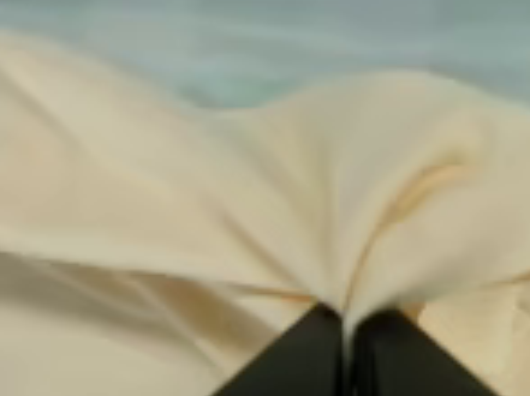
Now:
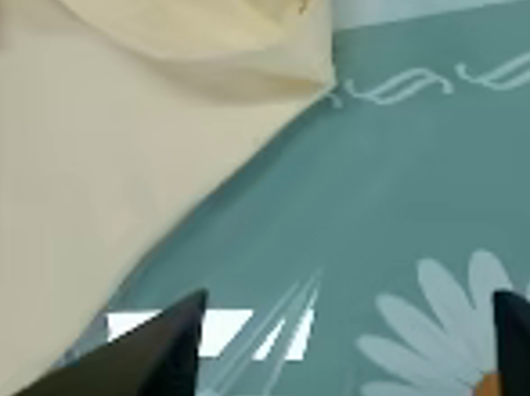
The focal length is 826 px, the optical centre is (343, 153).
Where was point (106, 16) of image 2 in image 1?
out of view
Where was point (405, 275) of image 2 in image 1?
out of view
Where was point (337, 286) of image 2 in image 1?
out of view
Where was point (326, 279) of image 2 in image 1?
out of view
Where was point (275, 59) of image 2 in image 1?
out of view
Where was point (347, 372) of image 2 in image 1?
out of view
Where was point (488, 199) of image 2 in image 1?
out of view
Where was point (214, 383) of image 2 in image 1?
out of view
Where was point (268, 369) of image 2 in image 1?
out of view
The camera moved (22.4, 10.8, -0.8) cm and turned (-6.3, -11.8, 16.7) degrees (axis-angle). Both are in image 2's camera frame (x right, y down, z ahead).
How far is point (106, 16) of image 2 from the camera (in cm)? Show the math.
Same point in image 1: out of view, so can't triangulate
Depth by eye ~ 26.8 cm
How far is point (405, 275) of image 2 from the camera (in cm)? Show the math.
Same point in image 1: out of view, so can't triangulate
Depth by eye ~ 26.4 cm
